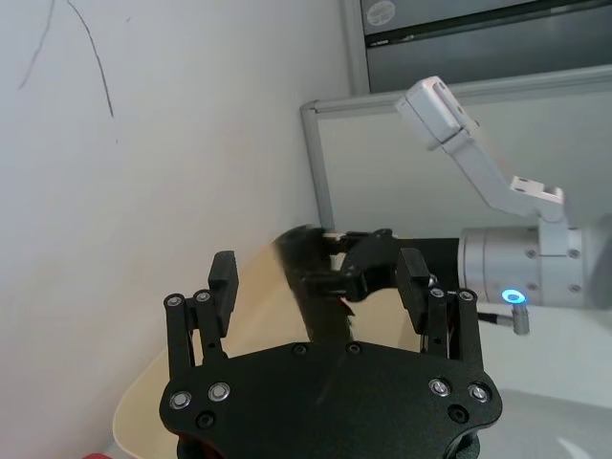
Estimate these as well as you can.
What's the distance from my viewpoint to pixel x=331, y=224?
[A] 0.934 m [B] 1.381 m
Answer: [A] 0.934 m
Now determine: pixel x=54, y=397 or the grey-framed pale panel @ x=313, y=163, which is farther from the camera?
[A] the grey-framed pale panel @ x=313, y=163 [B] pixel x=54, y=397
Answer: [A] the grey-framed pale panel @ x=313, y=163
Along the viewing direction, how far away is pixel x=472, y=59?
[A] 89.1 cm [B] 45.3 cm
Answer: [A] 89.1 cm
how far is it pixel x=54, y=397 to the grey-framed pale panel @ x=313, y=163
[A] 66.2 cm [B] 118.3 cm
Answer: [A] 66.2 cm
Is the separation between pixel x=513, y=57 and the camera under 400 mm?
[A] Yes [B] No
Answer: [B] No
